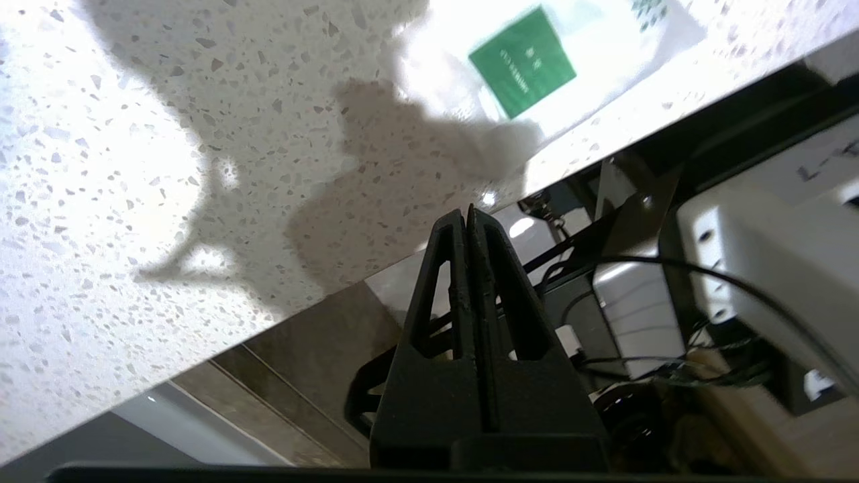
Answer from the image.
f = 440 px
Q: I need the width of the green label at x=520, y=61.
A: ~27 mm
